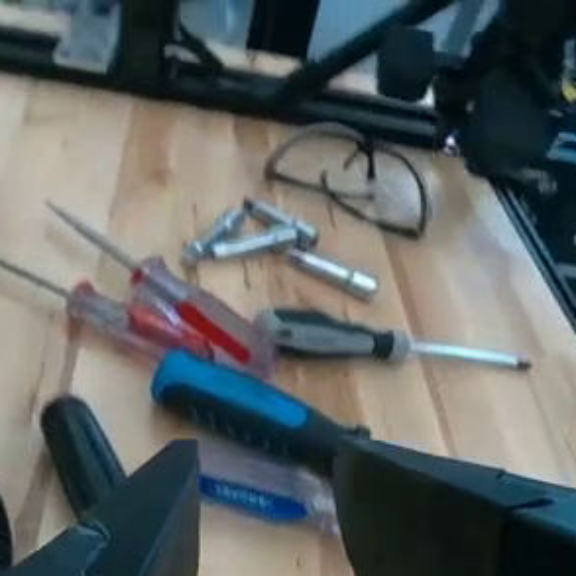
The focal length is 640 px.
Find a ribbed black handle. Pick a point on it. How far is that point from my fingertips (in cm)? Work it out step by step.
Where the fingertips would meet: pixel (276, 471), depth ≈ 11.0 cm
Ribbed black handle: pixel (79, 449), depth ≈ 30.4 cm
Forward = object depth − fingertip depth = 30.4 − 11.0 = 19.4 cm
Right of the fingertips ≈ -7.6 cm
Down from the fingertips ≈ 2.3 cm
Total distance = √(forward² + right² + down²) = √(19.4² + (-7.6)² + 2.3²) = 21.0 cm
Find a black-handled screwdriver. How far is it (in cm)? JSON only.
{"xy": [311, 333], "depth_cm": 39.8}
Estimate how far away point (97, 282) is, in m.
0.430
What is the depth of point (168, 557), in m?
0.072
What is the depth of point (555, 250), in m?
0.746
